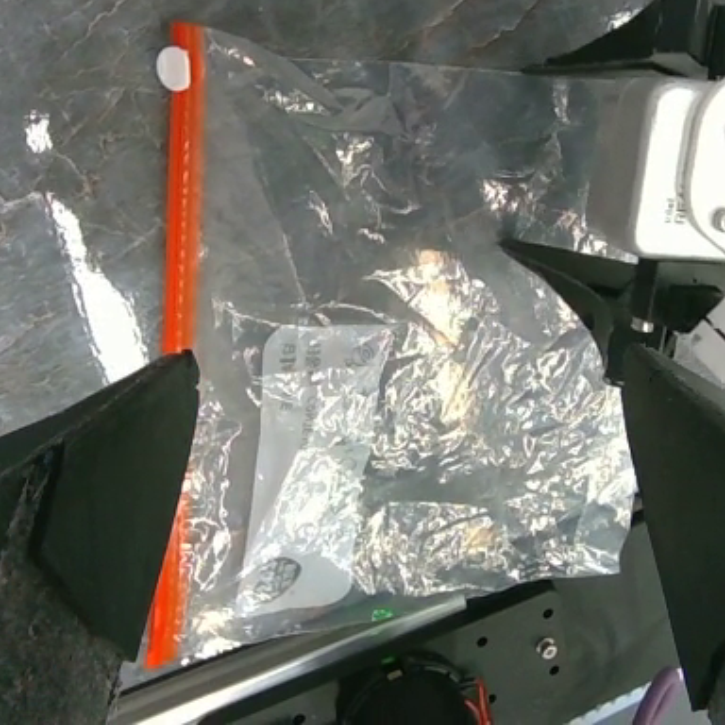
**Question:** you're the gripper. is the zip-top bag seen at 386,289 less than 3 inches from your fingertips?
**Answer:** nope

